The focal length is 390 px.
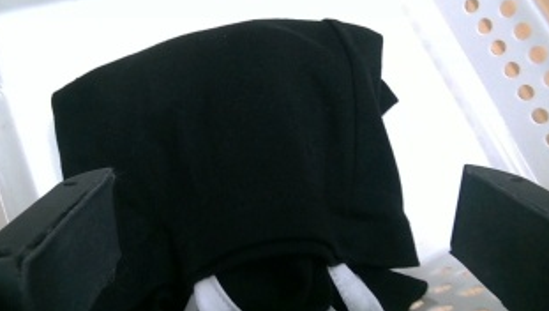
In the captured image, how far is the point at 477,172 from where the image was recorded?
0.293 feet

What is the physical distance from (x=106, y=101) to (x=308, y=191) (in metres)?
0.093

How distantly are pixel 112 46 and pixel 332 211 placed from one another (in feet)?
0.436

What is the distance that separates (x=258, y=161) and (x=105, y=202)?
0.061 metres

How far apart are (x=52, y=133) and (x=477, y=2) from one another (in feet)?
0.787

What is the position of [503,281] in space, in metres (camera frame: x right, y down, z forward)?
(0.047, 0.026, 0.082)

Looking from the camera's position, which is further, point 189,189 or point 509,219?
point 189,189

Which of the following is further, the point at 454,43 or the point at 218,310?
the point at 454,43

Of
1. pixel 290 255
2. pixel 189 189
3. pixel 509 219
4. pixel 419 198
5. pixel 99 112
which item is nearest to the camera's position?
pixel 509 219

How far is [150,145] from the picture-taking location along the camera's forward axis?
148 millimetres

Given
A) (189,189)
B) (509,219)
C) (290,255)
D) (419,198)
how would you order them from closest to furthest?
(509,219)
(290,255)
(189,189)
(419,198)

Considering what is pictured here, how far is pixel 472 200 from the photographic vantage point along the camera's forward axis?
3.52 inches

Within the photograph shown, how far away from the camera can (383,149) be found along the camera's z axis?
173mm

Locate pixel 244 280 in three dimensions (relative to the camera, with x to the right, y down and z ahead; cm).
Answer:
(-0.9, 3.8, 11.6)

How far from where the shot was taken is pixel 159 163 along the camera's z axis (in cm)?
14.5

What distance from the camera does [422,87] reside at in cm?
23.3

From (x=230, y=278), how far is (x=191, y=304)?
0.075 feet

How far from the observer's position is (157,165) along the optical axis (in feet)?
0.477

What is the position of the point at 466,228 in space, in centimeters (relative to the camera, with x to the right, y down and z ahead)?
(4.4, 1.7, 9.1)

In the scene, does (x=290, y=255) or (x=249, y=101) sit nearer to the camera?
(x=290, y=255)

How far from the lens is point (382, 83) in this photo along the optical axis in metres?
0.208

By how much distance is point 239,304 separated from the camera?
4.82 inches

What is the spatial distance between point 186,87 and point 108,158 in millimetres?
42
